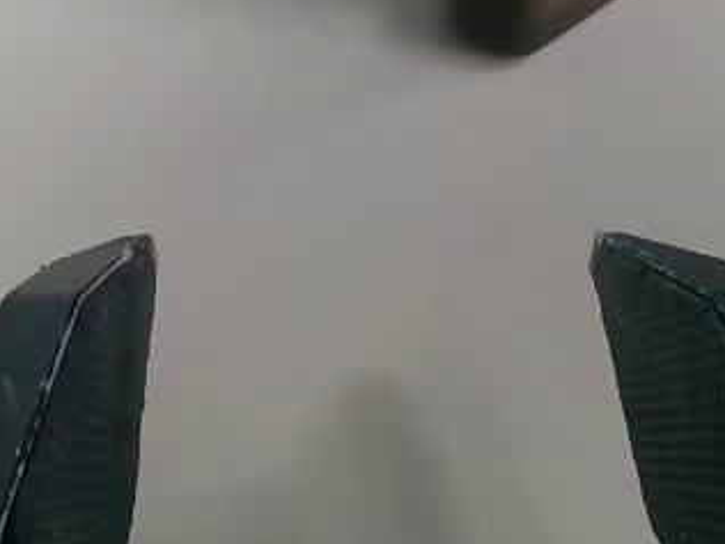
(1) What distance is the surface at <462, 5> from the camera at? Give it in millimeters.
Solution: 176 mm
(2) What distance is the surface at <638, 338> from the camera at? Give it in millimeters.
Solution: 94 mm
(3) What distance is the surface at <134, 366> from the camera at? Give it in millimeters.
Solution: 94 mm
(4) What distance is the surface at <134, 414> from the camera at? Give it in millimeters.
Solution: 93 mm
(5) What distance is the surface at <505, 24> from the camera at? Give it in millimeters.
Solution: 174 mm
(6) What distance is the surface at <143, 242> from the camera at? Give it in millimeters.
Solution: 97 mm
